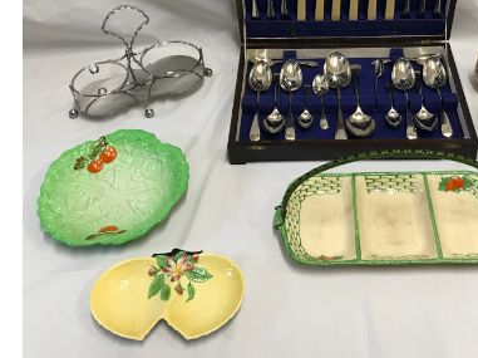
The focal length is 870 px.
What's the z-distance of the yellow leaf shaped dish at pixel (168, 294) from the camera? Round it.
1.3m

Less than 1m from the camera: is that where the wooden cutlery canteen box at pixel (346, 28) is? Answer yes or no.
no

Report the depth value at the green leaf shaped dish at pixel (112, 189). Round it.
1.4m

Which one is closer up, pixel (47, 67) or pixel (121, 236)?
pixel (121, 236)

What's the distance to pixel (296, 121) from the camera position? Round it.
1.5m

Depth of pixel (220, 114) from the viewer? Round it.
1.5m

